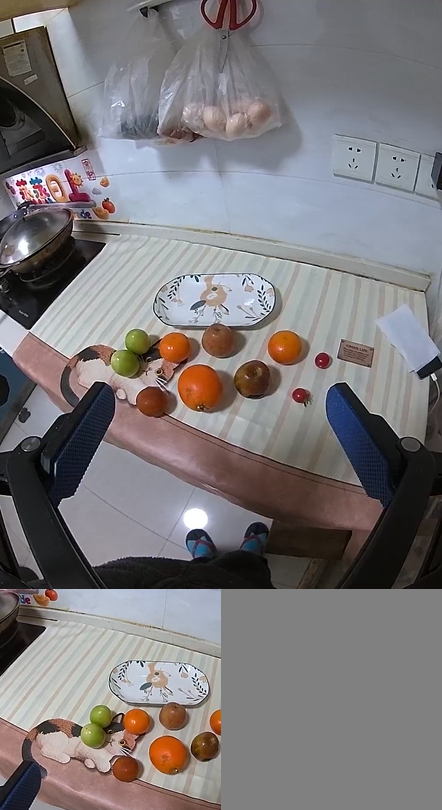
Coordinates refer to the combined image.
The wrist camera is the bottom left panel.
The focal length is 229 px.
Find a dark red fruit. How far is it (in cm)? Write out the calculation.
Pixel: (126, 769)
Opposite edges: (112, 769), (139, 769)
Size in pixels = 139 - 112 = 27 px
Real size ≈ 5.5 cm
Depth = focal length · real size / size in pixels = 229 · 5.5 / 27 = 46.6 cm
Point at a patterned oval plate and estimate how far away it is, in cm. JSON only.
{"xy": [158, 683], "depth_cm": 64.5}
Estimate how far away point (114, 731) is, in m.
0.551
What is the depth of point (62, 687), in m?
0.637
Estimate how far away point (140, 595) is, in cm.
68.3
